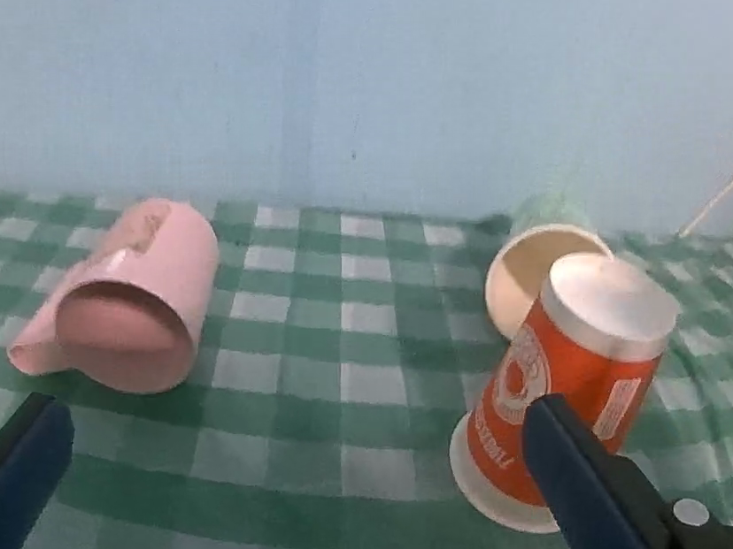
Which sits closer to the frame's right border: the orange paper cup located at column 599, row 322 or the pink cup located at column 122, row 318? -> the orange paper cup
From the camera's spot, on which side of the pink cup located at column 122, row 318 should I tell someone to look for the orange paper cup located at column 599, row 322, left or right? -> right
